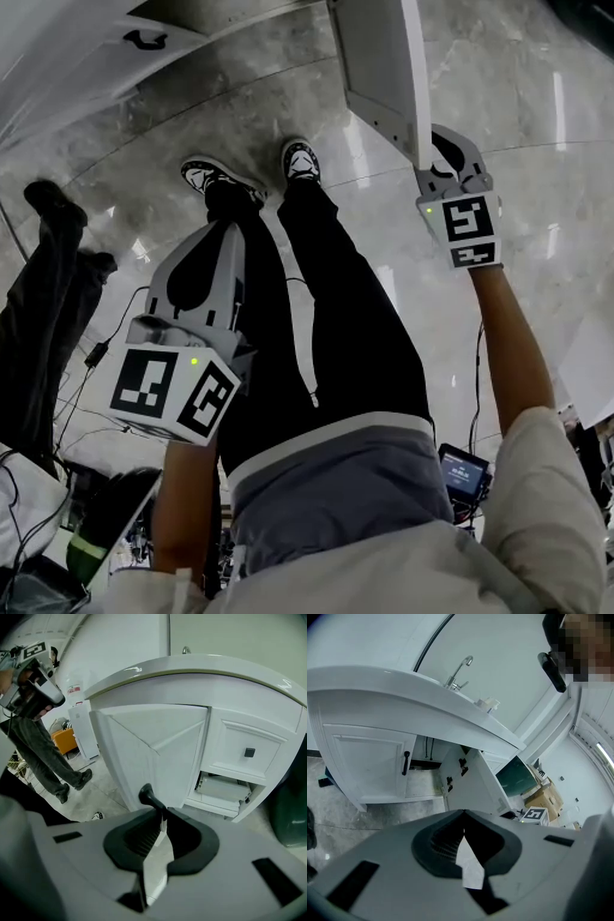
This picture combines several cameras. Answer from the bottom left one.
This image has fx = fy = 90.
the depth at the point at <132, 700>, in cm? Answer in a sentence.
Along the camera's viewing axis, the point at <132, 700> is 30.2 centimetres out.
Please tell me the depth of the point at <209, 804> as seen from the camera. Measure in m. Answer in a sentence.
The point at <209, 804> is at a depth of 0.422 metres.
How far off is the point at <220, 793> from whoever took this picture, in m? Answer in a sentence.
The camera is separated from the point at <220, 793> by 0.358 metres.
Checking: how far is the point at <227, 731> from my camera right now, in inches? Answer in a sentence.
The z-distance from the camera to the point at <227, 731> is 7.6 inches.
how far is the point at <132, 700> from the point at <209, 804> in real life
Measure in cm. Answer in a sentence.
Going straight from the point at <209, 804> to the point at <132, 700> covers 61.9 centimetres.
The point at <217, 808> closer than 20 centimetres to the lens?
no
